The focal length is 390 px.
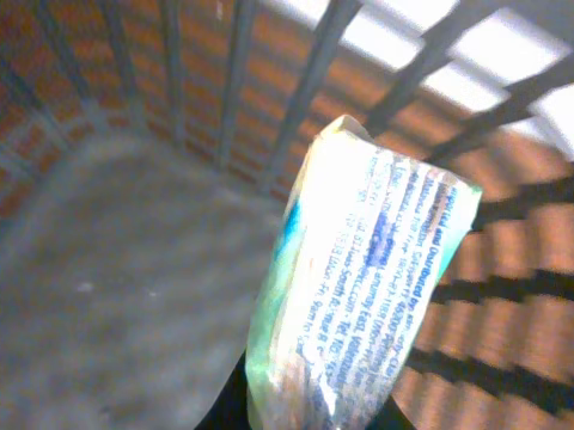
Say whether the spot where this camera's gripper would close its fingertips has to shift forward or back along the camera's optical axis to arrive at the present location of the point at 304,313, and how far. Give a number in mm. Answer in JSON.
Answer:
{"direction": "back", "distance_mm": 34}

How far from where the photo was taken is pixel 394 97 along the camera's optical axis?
153 millimetres

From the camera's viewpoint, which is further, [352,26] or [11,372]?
[11,372]

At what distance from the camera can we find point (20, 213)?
0.267 m

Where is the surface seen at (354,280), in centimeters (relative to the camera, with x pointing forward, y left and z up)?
(6.0, -1.1, -1.0)

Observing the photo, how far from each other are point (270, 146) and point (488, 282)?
5.54 inches

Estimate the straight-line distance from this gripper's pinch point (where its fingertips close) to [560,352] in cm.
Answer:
8.2

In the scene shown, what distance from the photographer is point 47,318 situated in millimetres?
263

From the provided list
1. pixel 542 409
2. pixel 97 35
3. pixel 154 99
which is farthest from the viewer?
pixel 154 99

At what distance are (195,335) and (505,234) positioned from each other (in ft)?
0.694

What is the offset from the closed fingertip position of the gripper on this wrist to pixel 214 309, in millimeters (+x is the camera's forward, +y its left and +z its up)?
(187, 56, -35)

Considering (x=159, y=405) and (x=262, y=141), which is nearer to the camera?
(x=262, y=141)

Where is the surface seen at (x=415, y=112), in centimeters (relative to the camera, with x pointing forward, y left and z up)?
(15.4, -5.2, 4.1)

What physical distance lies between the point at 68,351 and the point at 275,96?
0.703ft

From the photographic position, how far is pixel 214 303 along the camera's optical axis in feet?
0.931

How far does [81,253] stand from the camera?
0.907 ft

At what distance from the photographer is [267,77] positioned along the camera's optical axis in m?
0.181

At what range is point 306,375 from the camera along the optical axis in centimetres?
6.0

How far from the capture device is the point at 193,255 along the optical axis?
28.9 cm

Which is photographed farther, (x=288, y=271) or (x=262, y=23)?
(x=262, y=23)

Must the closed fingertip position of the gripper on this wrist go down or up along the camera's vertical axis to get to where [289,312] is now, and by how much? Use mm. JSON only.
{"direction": "up", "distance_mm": 18}

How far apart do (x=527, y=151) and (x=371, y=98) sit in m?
0.063

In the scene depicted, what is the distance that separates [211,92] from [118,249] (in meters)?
0.137

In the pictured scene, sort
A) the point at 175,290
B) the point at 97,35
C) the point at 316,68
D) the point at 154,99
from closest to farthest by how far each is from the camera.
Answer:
the point at 316,68, the point at 97,35, the point at 154,99, the point at 175,290

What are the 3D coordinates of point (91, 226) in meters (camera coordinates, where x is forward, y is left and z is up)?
(0.282, 0.138, -0.008)

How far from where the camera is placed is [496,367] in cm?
13.4

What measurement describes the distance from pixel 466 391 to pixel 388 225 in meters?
0.116
